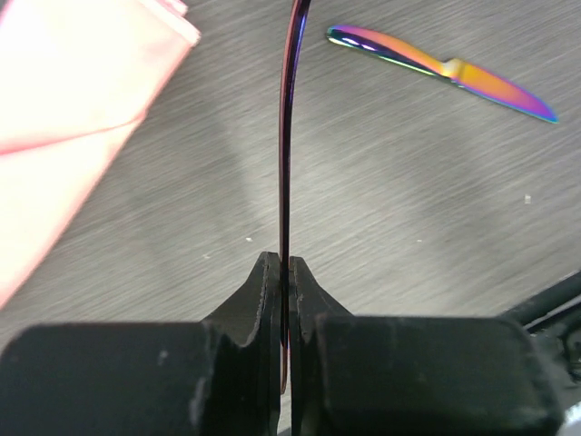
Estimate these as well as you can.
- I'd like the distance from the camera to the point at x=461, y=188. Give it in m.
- About 0.302 meters.
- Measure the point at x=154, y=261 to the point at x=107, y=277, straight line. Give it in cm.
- That's roughly 3.5 centimeters.
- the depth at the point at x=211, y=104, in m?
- It's 0.248 meters away.
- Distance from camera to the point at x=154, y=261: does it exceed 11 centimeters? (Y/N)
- Y
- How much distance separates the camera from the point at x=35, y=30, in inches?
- Its depth is about 7.8 inches.
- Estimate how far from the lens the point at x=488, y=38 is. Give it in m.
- I'd estimate 0.281 meters.
